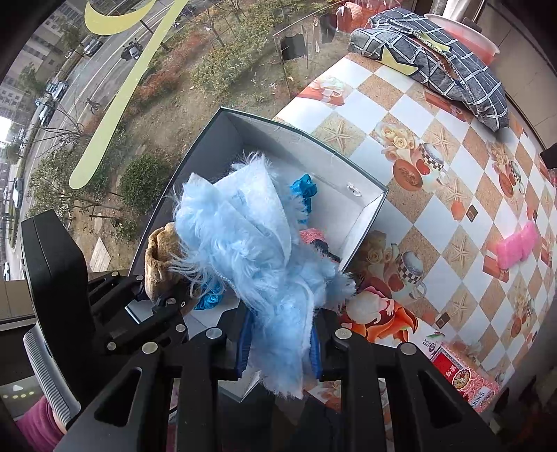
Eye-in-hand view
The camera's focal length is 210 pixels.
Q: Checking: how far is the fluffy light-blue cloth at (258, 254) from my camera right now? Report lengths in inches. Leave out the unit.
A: 3.8
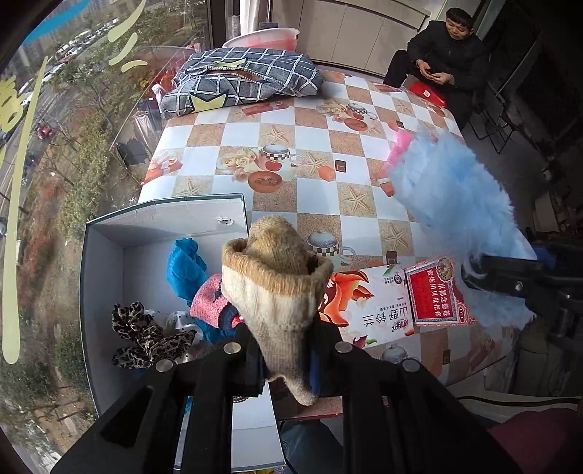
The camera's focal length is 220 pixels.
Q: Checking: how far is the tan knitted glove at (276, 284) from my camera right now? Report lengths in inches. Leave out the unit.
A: 2.8
